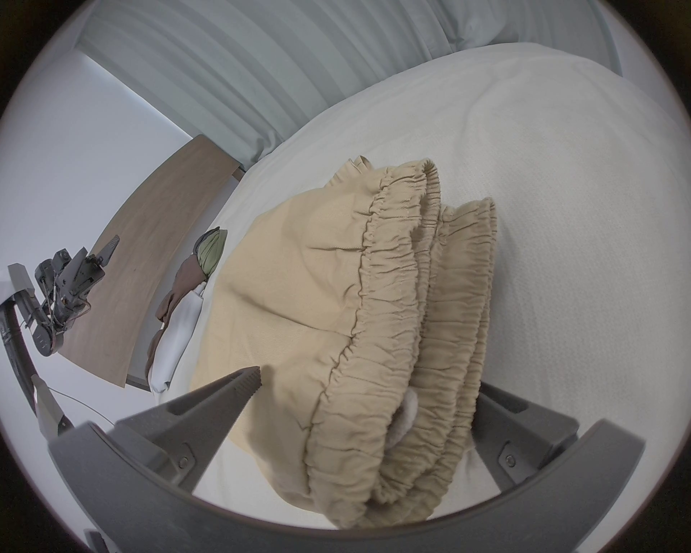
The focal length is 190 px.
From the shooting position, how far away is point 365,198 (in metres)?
0.10

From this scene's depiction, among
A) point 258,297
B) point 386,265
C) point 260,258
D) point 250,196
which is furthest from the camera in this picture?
point 250,196

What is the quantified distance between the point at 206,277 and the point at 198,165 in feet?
3.33

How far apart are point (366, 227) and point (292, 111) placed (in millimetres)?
1258

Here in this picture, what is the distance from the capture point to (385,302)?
7.6 cm

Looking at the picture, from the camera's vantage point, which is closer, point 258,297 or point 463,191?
point 463,191

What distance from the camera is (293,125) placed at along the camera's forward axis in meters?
0.94

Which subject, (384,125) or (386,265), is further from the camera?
(384,125)

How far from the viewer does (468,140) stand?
123mm

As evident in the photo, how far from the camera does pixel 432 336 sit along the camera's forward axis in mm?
72

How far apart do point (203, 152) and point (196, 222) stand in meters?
0.52

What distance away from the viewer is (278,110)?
849 millimetres

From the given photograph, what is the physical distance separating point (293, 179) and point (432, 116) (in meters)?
0.27

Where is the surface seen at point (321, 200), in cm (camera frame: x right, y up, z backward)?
(-1.7, 5.6, -13.0)

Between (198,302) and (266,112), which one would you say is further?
(266,112)

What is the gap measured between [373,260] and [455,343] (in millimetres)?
50

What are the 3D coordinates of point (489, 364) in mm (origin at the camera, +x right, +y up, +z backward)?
(65, -39, -65)

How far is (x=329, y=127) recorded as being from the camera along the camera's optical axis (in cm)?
46.8

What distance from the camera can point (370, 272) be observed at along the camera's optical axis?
0.09 meters

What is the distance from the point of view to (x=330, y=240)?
0.359ft

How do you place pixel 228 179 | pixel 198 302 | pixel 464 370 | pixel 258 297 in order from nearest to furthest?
1. pixel 464 370
2. pixel 258 297
3. pixel 198 302
4. pixel 228 179

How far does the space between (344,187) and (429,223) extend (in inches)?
2.76

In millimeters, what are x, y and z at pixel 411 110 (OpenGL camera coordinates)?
(107, 267, -227)
